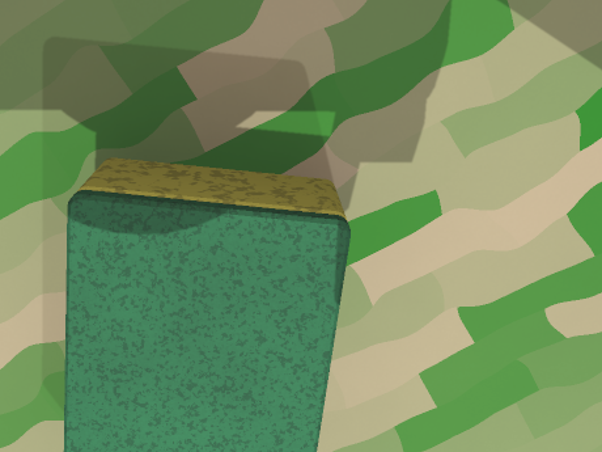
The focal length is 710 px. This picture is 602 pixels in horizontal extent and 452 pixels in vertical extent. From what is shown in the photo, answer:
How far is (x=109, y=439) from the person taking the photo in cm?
18.4

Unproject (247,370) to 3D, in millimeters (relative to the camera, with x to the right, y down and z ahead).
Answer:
(-14, 37, 180)

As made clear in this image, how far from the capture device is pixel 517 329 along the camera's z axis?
0.741ft

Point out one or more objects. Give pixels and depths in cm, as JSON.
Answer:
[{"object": "sponge", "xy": [196, 355], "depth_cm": 17.8}]

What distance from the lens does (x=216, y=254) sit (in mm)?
169

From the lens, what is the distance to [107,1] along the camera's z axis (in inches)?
7.43

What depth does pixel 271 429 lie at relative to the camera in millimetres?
186

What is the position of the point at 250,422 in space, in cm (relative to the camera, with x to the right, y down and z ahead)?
(-1.3, 5.1, 18.5)

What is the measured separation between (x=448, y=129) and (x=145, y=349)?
0.337 ft

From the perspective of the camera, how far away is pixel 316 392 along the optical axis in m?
0.18

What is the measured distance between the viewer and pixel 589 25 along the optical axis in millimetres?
198

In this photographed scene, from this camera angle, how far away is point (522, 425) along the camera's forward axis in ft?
0.78
